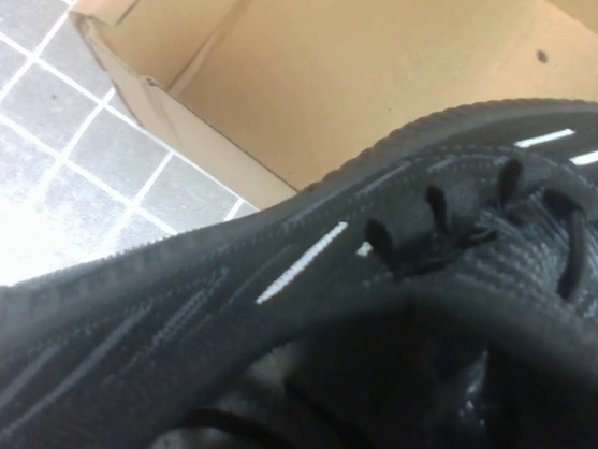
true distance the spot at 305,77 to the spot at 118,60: 6.1 in.
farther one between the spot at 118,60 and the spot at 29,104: The spot at 29,104.
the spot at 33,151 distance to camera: 14.7 in.
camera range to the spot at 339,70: 15.2 in.
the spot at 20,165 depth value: 14.6 in.
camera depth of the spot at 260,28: 15.3 in.
